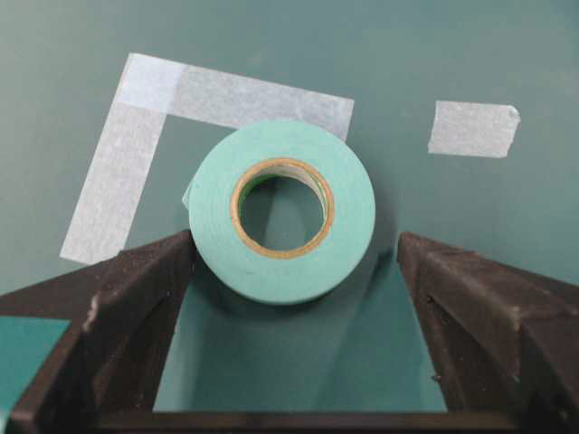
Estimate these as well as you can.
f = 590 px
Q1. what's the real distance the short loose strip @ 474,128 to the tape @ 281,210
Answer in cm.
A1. 6.7 centimeters

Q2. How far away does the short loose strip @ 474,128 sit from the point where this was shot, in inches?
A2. 7.3 inches

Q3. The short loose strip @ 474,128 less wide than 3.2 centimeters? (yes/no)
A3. yes

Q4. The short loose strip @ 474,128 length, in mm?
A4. 26 millimeters

